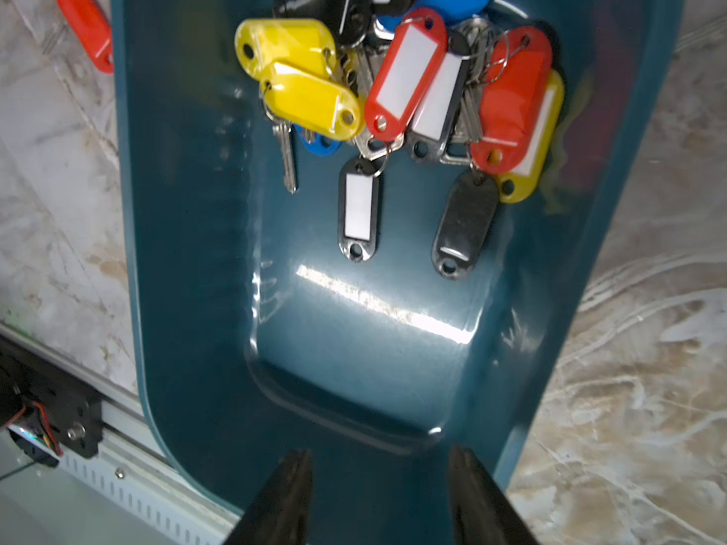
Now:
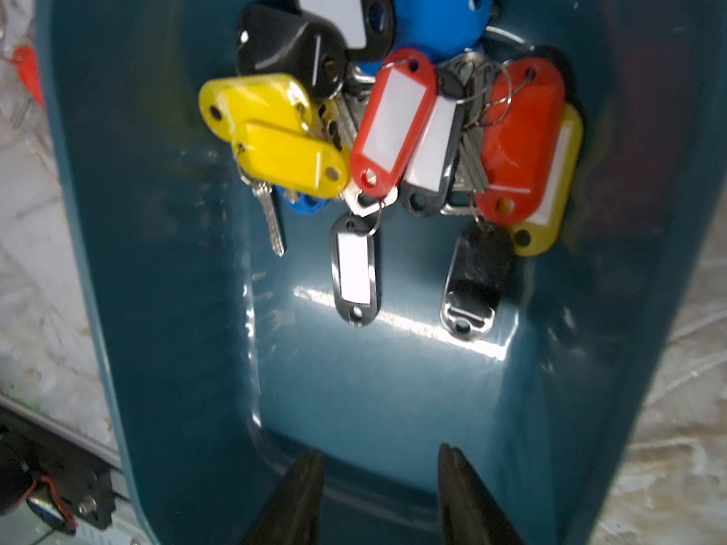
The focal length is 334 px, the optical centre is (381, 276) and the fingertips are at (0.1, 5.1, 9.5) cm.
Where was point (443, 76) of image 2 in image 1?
[453, 36]
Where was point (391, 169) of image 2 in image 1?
[400, 117]
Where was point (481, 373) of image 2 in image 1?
[461, 311]
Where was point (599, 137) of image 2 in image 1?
[576, 101]
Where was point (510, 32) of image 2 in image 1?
[512, 4]
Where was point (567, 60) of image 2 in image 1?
[556, 33]
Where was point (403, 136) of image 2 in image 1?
[413, 87]
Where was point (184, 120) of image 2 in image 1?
[218, 54]
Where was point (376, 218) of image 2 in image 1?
[382, 161]
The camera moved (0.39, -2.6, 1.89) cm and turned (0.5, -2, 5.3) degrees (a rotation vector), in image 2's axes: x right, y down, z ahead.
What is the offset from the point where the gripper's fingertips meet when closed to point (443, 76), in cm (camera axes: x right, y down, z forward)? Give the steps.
Same point in image 1: (453, 36)
Lens distortion: small, but non-square pixels can throw off triangulation
Depth: about 10.8 cm
Right of the camera: about 2.0 cm
Down from the camera: about -6.0 cm
Offset = (right, down, depth) - fingertips = (2.0, -6.0, 10.8) - (0.1, 5.1, 9.5) = (1.9, -11.1, 1.3) cm
Is that point where the fingertips would close? no
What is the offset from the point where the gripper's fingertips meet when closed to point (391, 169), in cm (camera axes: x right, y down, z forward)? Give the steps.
Same point in image 1: (400, 117)
Lens distortion: small, but non-square pixels can throw off triangulation
Depth: about 12.4 cm
Right of the camera: about 0.4 cm
Down from the camera: about -3.7 cm
Offset = (right, down, depth) - fingertips = (0.4, -3.7, 12.4) - (0.1, 5.1, 9.5) = (0.3, -8.8, 2.9) cm
Is that point where the fingertips would close? no
